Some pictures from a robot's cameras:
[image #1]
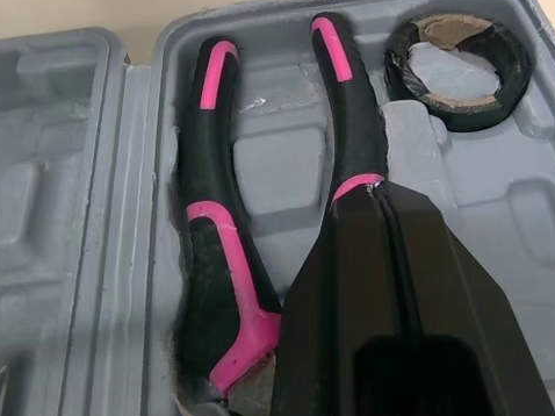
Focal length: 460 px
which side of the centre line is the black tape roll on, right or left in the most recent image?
Right
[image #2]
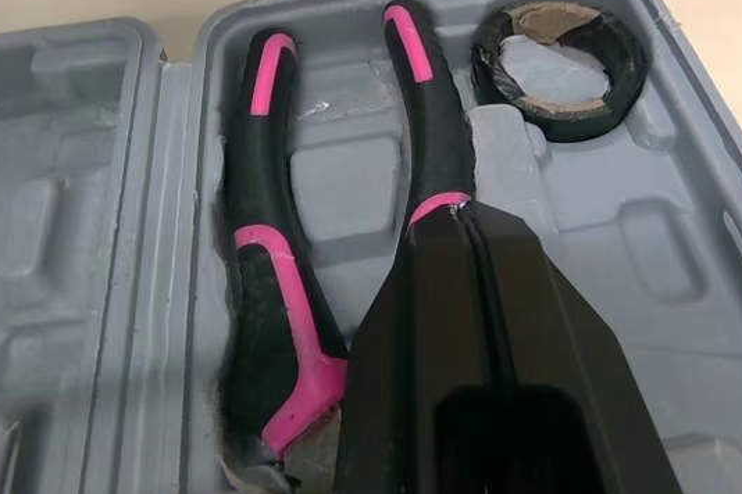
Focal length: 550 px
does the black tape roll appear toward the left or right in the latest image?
Right
